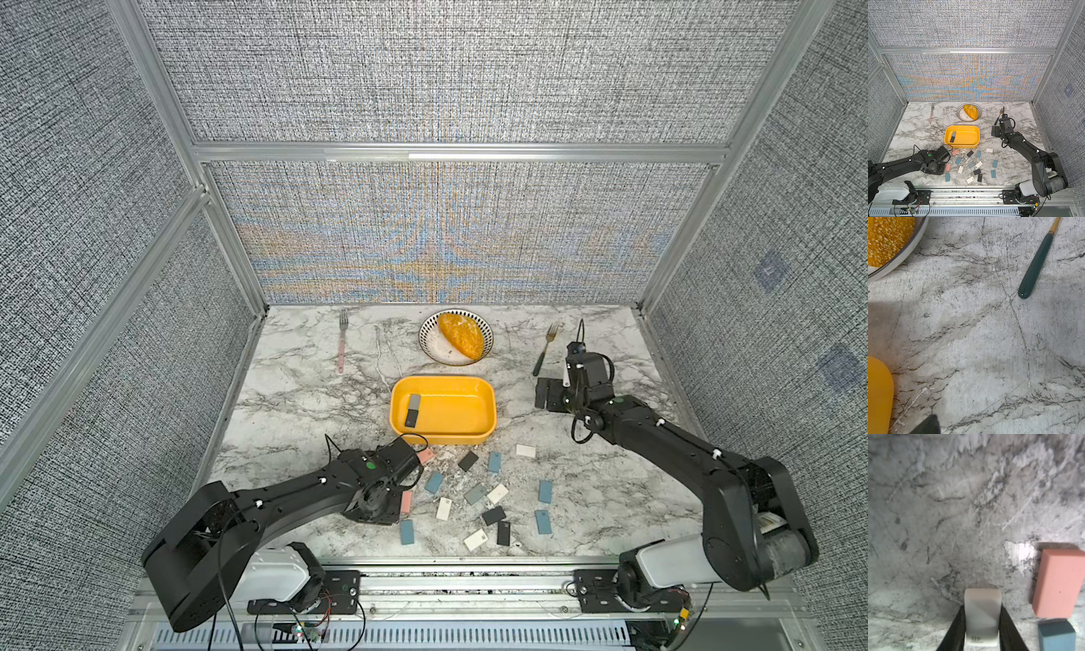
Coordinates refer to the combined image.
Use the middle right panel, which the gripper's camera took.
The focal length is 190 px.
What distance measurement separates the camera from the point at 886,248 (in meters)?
0.25

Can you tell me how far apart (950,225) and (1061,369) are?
0.767ft

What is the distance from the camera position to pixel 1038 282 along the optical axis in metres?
0.22

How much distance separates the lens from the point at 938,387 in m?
0.23

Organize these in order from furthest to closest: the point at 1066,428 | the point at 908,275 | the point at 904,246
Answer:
the point at 908,275 → the point at 904,246 → the point at 1066,428

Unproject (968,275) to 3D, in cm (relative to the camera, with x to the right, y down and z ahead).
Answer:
(-0.8, -5.8, 25.1)

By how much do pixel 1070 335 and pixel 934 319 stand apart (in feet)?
0.52

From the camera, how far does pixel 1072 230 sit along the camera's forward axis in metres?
0.22

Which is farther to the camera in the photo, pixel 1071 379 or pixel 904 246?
pixel 904 246

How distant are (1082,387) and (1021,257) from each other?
6.25 inches

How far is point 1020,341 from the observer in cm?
20.5

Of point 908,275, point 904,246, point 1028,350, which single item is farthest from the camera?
point 908,275

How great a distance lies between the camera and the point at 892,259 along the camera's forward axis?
0.24 m

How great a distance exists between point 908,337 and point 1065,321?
0.18 metres

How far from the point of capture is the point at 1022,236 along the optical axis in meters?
0.24

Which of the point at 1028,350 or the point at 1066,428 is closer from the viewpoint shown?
the point at 1066,428

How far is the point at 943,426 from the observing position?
212 millimetres

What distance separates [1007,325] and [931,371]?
9.4 cm

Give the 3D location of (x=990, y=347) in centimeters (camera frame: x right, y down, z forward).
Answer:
(1.7, 2.2, 21.6)

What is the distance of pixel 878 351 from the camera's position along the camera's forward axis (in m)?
0.26

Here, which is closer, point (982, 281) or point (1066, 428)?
point (1066, 428)

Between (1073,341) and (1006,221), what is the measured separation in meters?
0.17

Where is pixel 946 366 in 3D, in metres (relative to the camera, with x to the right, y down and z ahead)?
(-0.029, 0.041, 0.228)
